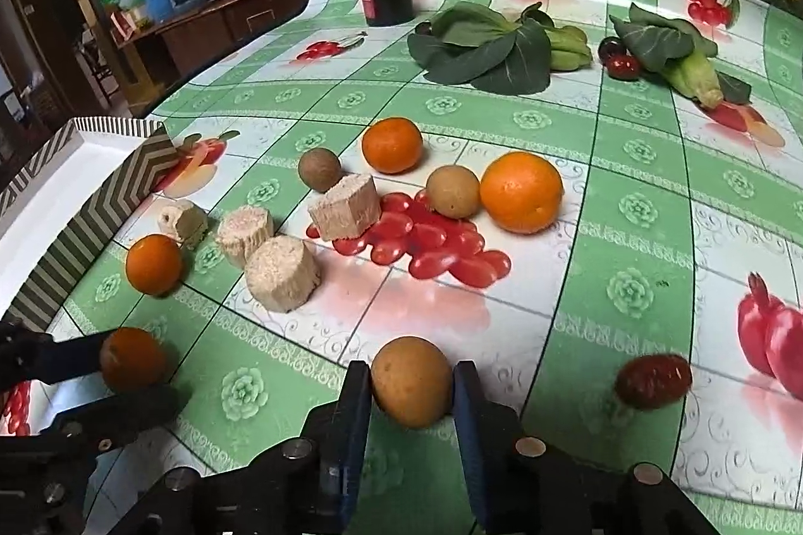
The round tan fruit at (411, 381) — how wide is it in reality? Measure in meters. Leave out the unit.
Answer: 0.024
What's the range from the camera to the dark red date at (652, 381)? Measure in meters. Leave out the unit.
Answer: 0.101
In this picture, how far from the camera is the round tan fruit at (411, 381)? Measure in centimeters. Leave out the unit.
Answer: 10.9
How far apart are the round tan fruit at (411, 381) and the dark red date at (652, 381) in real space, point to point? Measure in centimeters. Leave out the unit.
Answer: 7.6
